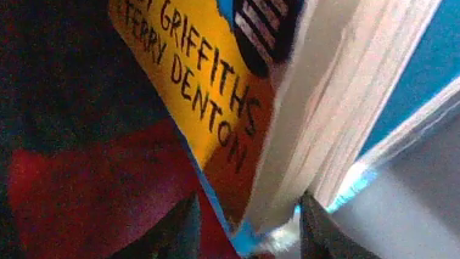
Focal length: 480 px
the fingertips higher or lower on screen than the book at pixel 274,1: lower
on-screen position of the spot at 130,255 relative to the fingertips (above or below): below
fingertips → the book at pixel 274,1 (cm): 6.7
